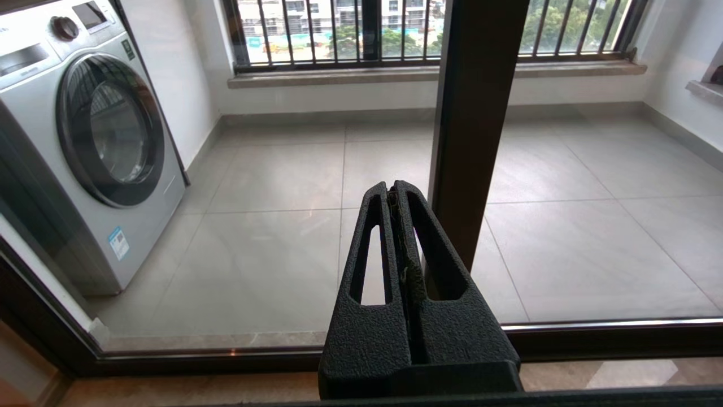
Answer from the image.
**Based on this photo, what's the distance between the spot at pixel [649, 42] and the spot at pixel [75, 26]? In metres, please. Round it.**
around 2.7 metres

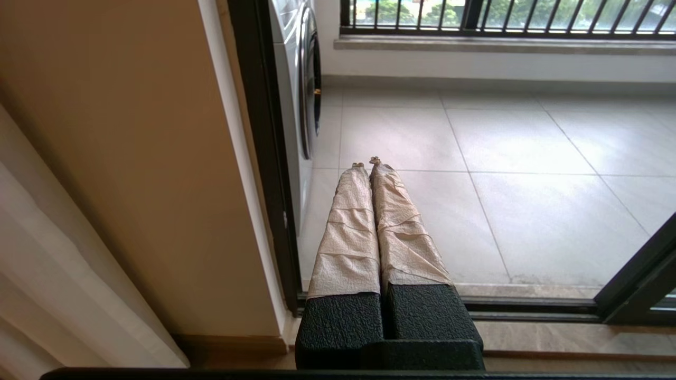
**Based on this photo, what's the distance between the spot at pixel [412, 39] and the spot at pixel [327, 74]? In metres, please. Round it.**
around 0.5 metres

